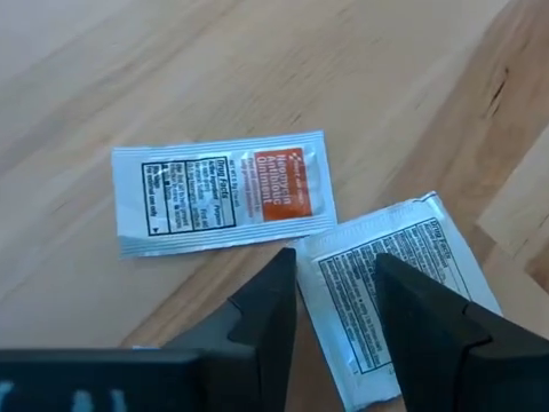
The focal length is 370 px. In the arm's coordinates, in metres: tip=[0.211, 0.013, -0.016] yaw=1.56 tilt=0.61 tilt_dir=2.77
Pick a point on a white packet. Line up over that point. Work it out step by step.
White packet: pixel (352, 300)
Where the gripper would land: (341, 274)
Offset right in the picture ≈ 0.001 m
Offset up in the picture ≈ -0.007 m
Picture right, in the arm's axes = (cos(yaw), sin(yaw)) = (cos(1.56), sin(1.56)) = (0.011, 1.000)
Picture up, in the arm's axes = (-sin(yaw), cos(yaw)) = (-1.000, 0.011)
Move = offset right × picture right + offset up × picture up = 0.001 × (0.011, 1.000) + (-0.007) × (-1.000, 0.011) = (0.007, 0.001) m
Goal = tip + move = (0.211, 0.013) + (0.007, 0.001) = (0.218, 0.014) m
Distance to move = √(0.007² + 0.001²) = 0.007 m
Lined up to begin with (within 0.02 m)? 0.007 < 0.02, so yes
